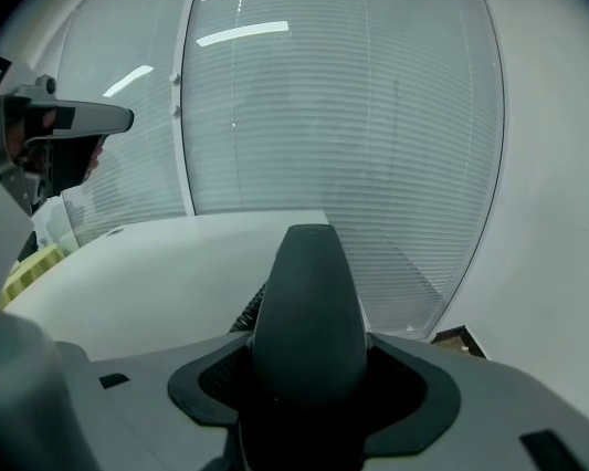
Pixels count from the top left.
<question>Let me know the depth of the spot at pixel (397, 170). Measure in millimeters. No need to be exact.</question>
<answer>405</answer>
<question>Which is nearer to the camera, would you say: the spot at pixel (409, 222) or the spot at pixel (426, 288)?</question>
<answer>spot at pixel (409, 222)</answer>
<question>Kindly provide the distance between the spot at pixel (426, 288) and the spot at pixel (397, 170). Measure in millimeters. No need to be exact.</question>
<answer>505</answer>
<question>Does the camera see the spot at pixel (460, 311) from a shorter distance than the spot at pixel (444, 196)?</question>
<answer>No.</answer>
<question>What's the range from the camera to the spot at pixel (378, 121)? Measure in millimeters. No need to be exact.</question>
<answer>360</answer>
